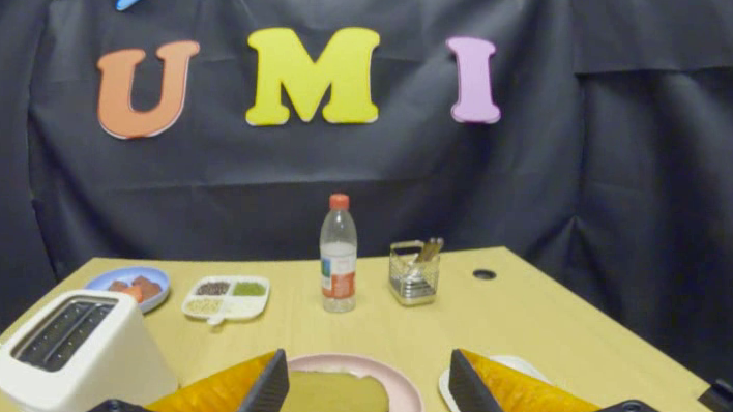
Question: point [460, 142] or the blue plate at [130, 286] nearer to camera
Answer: The closer one is the blue plate at [130, 286].

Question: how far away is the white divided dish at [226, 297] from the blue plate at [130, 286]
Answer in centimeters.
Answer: It comes to 22.5 cm.

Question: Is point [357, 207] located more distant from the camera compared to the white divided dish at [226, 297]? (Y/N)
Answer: Y

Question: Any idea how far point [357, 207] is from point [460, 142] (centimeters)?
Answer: It comes to 37.3 cm.

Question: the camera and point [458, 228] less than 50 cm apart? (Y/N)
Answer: N

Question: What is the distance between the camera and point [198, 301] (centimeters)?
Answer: Close to 53.8 cm.

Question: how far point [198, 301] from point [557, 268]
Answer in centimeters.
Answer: About 113.1 cm, straight-line.

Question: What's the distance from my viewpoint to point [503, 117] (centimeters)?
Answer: It's 93.9 cm away.

